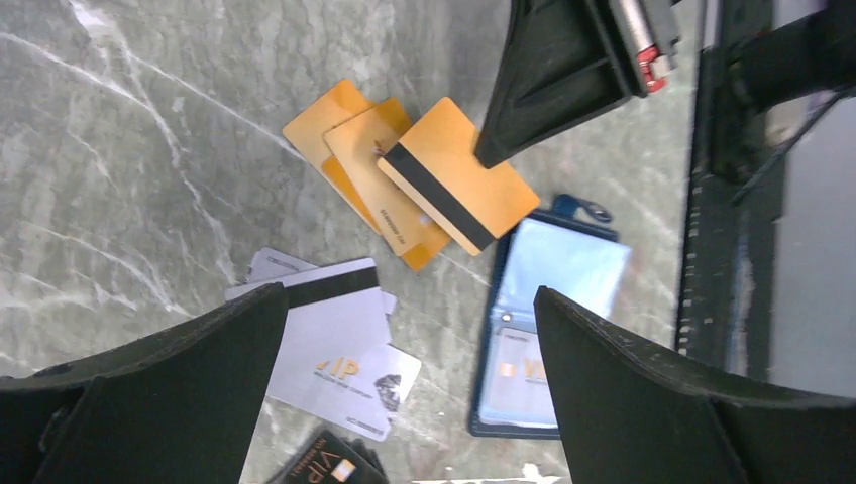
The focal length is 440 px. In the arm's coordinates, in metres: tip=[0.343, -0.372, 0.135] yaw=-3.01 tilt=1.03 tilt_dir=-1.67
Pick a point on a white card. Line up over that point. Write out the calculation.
White card: pixel (275, 264)
Where the gripper would land: (345, 291)
Error right in the image ≈ -0.040 m
Error up in the image ≈ 0.014 m
Image right, in the arm's axes = (cos(yaw), sin(yaw)) = (cos(-3.01), sin(-3.01)) = (-0.991, -0.131)
Image up, in the arm's axes = (-sin(yaw), cos(yaw)) = (0.131, -0.991)
Move = error right * image right + error up * image up = -0.040 * (-0.991, -0.131) + 0.014 * (0.131, -0.991) = (0.041, -0.009) m
Goal = tip + move = (0.343, -0.372) + (0.041, -0.009) = (0.384, -0.381) m
Length of the move = sqrt(0.041^2 + (-0.009)^2) = 0.042 m
Lined up before the move (within 0.02 m)? 0.042 >= 0.02, so no
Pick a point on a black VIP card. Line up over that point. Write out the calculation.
Black VIP card: pixel (328, 463)
Where the gripper would land: (345, 291)
Error right in the image ≈ -0.007 m
Error up in the image ≈ -0.099 m
Image right, in the arm's axes = (cos(yaw), sin(yaw)) = (cos(-3.01), sin(-3.01)) = (-0.991, -0.131)
Image up, in the arm's axes = (-sin(yaw), cos(yaw)) = (0.131, -0.991)
Move = error right * image right + error up * image up = -0.007 * (-0.991, -0.131) + (-0.099) * (0.131, -0.991) = (-0.006, 0.099) m
Goal = tip + move = (0.343, -0.372) + (-0.006, 0.099) = (0.337, -0.273) m
Length of the move = sqrt((-0.006)^2 + 0.099^2) = 0.099 m
Lined up before the move (within 0.02 m)? 0.099 >= 0.02, so no
